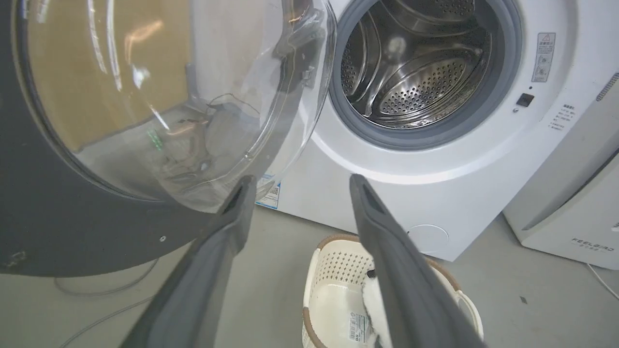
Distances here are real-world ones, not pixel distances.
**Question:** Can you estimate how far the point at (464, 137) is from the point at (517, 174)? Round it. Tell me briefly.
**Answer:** Around 14 cm, point to point.

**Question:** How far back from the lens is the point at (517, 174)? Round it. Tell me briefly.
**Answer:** 48 cm or so.

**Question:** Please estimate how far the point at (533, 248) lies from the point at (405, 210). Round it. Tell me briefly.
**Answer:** Around 59 cm, point to point.

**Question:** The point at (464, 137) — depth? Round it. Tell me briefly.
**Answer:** Around 49 cm.

